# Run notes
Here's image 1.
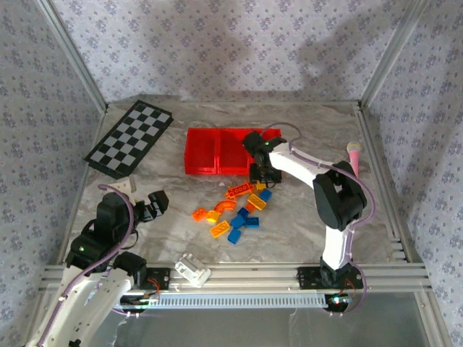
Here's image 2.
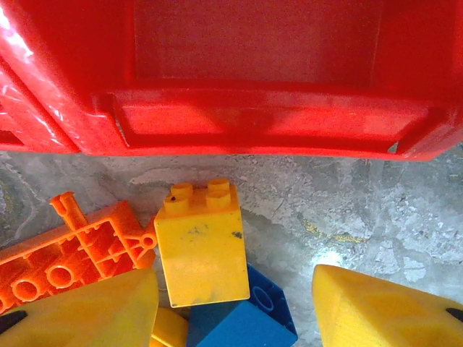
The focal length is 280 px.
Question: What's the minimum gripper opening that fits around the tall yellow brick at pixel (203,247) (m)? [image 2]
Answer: 0.032

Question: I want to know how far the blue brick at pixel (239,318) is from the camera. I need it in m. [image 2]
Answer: 0.114

